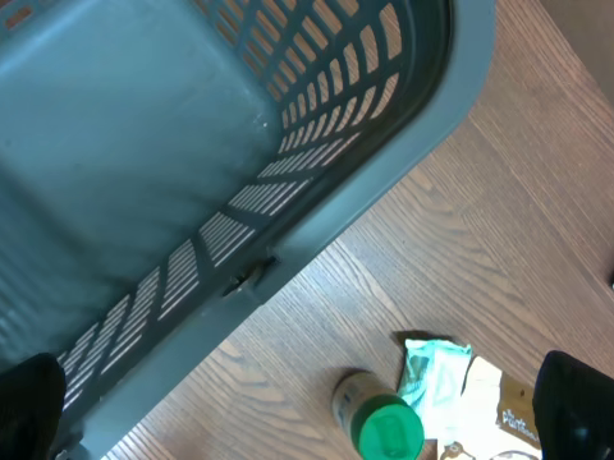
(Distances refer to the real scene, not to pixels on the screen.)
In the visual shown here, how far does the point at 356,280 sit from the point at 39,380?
0.40m

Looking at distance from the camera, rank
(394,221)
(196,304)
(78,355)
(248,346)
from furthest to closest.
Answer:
(394,221), (248,346), (78,355), (196,304)

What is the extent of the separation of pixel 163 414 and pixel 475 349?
360mm

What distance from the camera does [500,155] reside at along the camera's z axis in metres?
0.50

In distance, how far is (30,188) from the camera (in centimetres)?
36.1

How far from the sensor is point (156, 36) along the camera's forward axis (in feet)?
1.26

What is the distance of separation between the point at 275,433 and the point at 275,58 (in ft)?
1.24

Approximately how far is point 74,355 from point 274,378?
0.20m

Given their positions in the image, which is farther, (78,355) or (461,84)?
(78,355)

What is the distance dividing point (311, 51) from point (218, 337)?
0.23 m

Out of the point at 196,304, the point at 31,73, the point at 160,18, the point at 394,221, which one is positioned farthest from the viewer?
the point at 394,221

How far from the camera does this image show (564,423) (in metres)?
0.08

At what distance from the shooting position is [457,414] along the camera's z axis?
48.0cm

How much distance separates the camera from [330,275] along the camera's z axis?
0.46m

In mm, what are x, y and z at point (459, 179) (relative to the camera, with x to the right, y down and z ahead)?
(177, -59, 491)

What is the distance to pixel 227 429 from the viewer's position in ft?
1.42

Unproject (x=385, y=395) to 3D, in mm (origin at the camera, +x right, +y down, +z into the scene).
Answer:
(76, 161, 405)

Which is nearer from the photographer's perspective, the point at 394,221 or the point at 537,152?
the point at 394,221

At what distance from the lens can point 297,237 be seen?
6.40 inches

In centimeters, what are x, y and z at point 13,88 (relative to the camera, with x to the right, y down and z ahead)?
(-26.0, -12.5, 35.2)

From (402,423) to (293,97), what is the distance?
0.31 metres

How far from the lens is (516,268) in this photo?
51.2cm

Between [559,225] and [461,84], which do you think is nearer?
[461,84]
